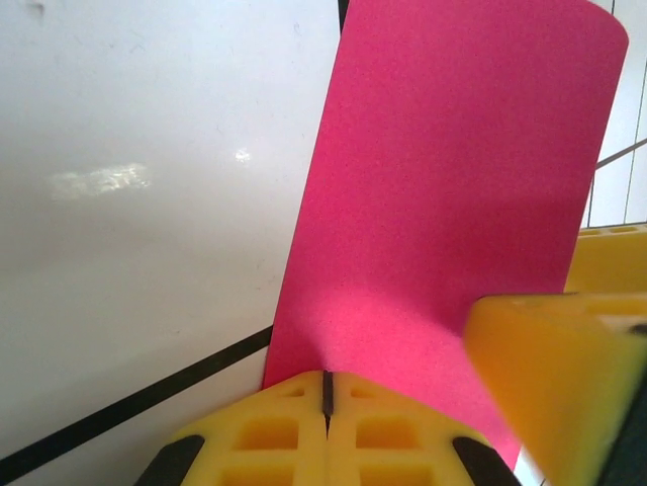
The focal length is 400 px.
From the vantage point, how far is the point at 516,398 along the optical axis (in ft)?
0.269

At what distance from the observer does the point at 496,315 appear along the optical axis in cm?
8.8

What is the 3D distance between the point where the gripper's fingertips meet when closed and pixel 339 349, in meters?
0.010

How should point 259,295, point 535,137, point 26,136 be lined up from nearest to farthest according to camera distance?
point 26,136 → point 259,295 → point 535,137

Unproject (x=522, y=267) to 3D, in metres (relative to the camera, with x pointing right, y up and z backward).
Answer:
(0.058, -0.006, -0.114)

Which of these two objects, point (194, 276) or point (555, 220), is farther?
point (555, 220)

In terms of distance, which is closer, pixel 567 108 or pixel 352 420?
pixel 352 420

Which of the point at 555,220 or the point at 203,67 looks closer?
the point at 203,67

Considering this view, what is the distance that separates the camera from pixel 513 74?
0.100 meters

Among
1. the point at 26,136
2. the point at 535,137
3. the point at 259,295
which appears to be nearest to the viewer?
the point at 26,136

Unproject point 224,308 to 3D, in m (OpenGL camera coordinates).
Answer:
(-0.018, -0.012, -0.074)

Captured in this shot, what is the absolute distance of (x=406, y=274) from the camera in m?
0.100

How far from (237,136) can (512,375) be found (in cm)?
7.3

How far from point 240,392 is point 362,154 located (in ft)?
0.184

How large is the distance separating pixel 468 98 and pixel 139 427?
0.324 feet

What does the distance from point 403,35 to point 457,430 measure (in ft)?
0.262

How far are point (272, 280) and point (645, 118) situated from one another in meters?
0.347

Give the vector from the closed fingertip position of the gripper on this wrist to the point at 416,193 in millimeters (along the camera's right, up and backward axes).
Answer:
(21, 47, -3)

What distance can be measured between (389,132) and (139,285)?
0.061 meters

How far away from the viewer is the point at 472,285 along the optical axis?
109mm

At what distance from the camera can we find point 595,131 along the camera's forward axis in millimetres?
113

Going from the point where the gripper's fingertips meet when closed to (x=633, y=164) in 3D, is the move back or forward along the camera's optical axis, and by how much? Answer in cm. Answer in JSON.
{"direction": "forward", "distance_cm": 20.1}

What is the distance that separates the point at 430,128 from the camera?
3.72 inches

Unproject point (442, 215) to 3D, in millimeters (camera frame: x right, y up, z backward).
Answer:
(30, 8, -101)

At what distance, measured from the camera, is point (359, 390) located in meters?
0.081

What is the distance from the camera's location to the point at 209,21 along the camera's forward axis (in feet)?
0.208

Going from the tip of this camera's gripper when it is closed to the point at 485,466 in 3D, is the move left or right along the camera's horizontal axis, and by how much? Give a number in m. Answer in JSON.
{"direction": "right", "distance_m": 0.022}
